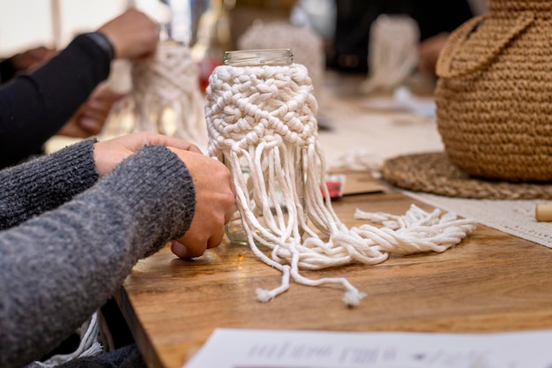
Prompt: I want to know how far the jar rim @ [259, 57] is from the glass jar @ [264, 165]. Use centimetres. A rough figure will do.
Response: roughly 10 centimetres

Prompt: please estimate depth for the basket handle
Use centimetres. A rough figure will do.
Response: roughly 117 centimetres

Prompt: Which one is closer up, the spot at pixel [488, 297] or the spot at pixel [458, 72]?
Response: the spot at pixel [488, 297]

Prompt: Tell me the distance from the camera to the spot at pixel [541, 101]. Use centimetres. A rough figure will do.
Response: roughly 116 centimetres

Prompt: Distance from camera to the glass jar @ [264, 165] minus distance to the spot at pixel [113, 221]: what is it? Use centimetres. A rough figure will do.
Response: roughly 14 centimetres

